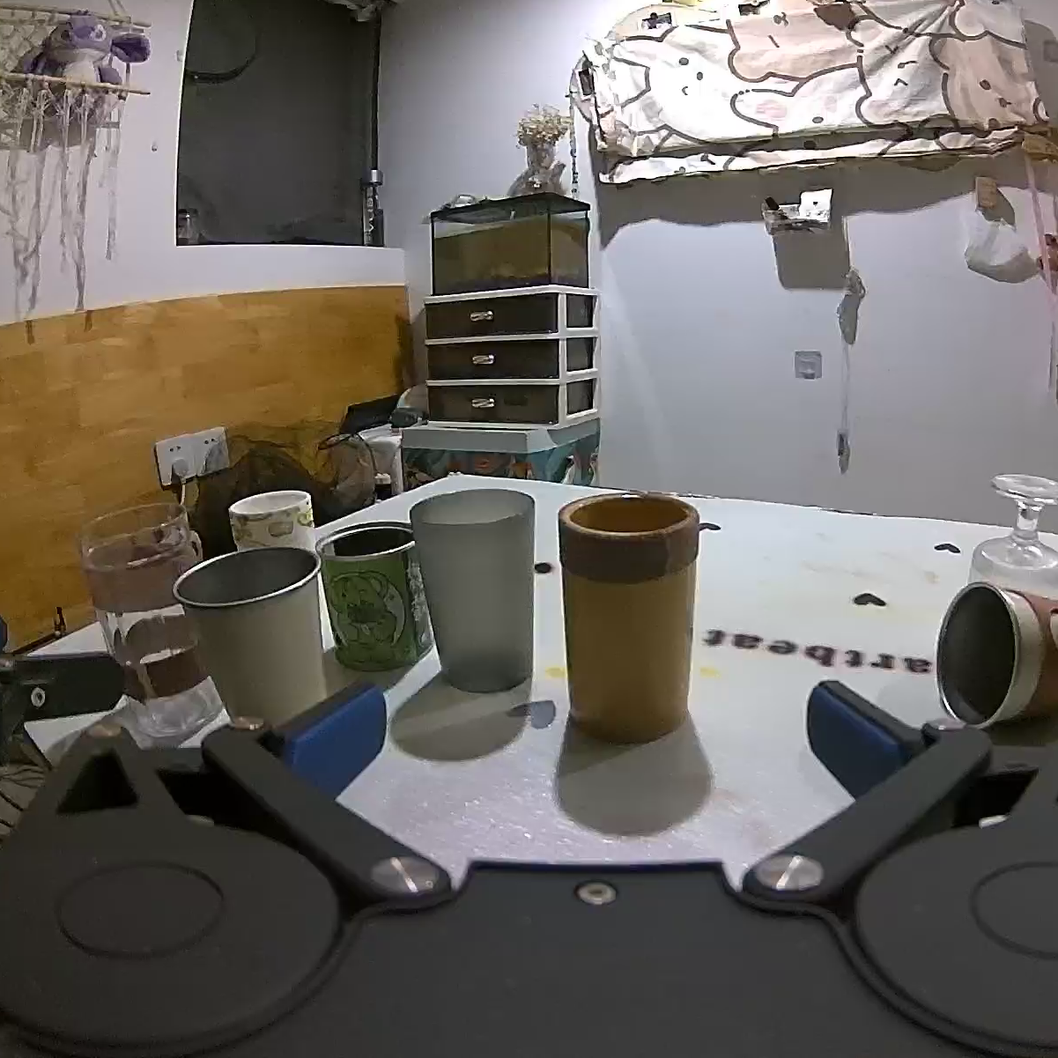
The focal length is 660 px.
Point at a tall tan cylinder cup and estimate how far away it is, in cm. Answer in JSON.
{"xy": [630, 618], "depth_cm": 31.3}
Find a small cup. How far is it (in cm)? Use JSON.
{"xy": [1024, 655], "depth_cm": 28.0}
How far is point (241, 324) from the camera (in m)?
1.15
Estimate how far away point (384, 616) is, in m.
0.40
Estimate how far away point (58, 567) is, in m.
0.83
